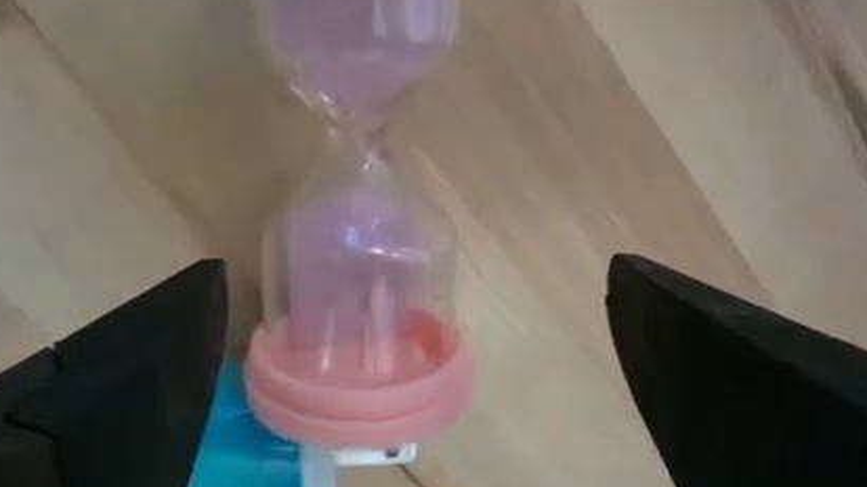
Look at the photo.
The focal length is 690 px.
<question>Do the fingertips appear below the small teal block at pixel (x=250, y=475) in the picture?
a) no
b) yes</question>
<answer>a) no</answer>
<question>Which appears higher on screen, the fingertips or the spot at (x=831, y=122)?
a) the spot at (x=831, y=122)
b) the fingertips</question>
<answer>a) the spot at (x=831, y=122)</answer>
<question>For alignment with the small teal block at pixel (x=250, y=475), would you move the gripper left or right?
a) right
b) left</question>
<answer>b) left</answer>
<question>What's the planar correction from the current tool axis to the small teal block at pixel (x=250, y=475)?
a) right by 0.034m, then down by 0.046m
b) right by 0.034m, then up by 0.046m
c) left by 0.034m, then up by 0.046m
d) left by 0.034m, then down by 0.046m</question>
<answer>d) left by 0.034m, then down by 0.046m</answer>
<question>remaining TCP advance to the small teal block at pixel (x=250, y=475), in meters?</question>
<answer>0.009m.</answer>
